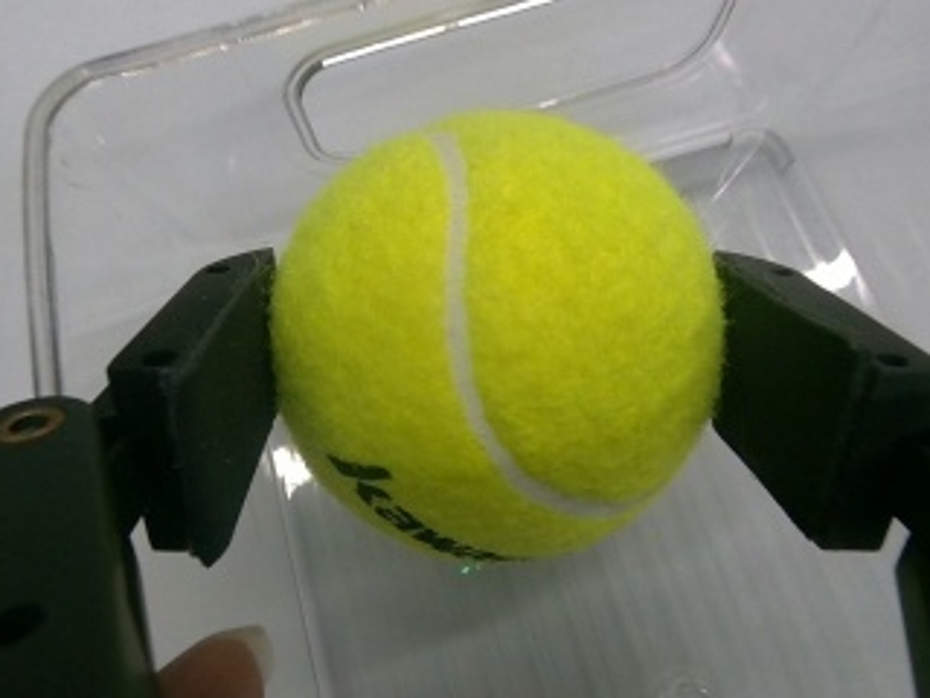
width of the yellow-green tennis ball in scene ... 67 millimeters.
